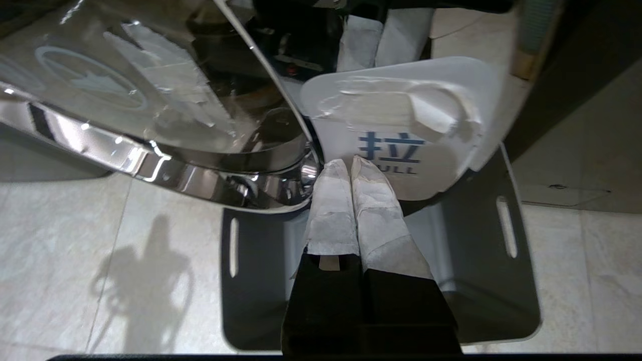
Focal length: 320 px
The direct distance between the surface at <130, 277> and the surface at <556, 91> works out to 0.845 meters.
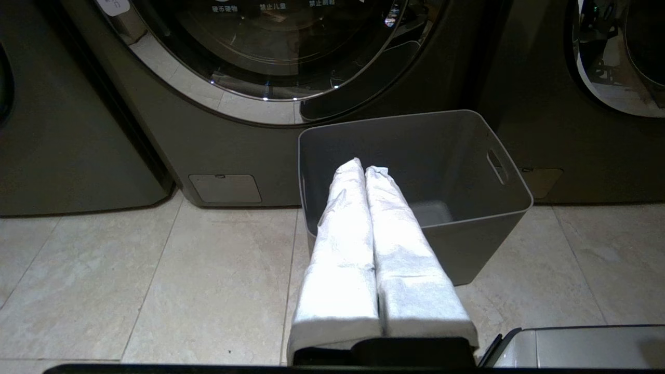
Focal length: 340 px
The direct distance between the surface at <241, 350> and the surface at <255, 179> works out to 0.381 meters.
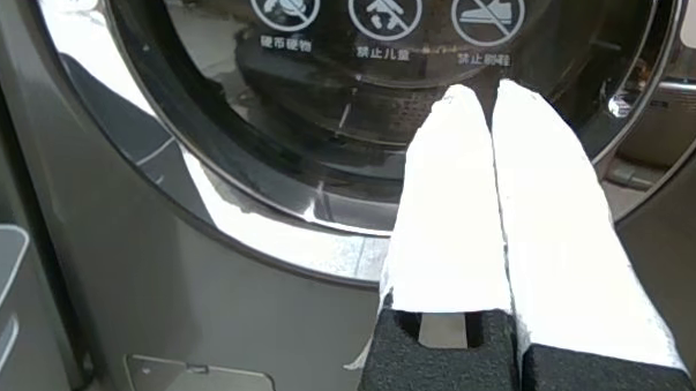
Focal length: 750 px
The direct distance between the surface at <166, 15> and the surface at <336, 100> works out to 0.144 meters.
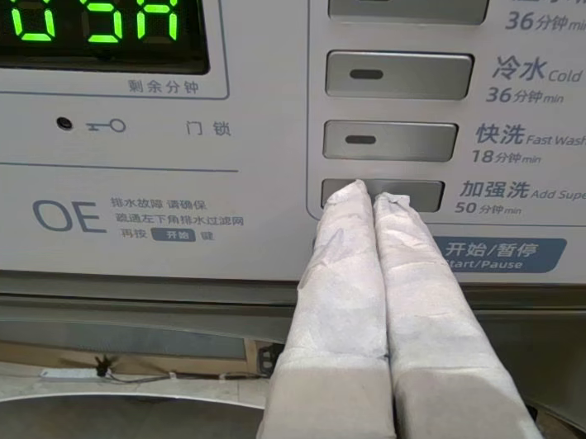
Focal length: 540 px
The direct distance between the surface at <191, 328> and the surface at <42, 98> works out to 0.078 meters.
